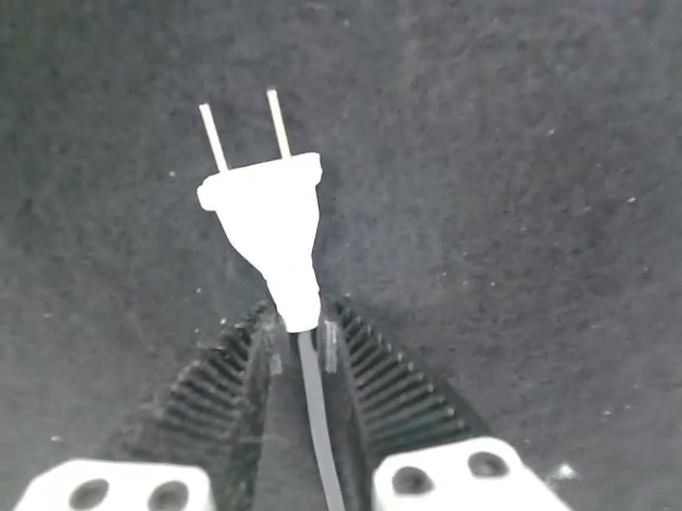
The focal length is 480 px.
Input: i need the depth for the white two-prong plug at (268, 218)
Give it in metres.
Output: 0.097 m
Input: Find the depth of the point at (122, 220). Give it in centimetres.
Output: 10.7 cm
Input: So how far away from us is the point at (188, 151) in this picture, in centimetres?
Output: 10.2 cm
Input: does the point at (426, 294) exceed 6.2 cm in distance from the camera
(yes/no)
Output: yes
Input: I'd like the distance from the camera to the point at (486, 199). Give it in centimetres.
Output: 11.2 cm
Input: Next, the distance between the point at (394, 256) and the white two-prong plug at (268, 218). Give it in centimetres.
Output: 3.4 cm
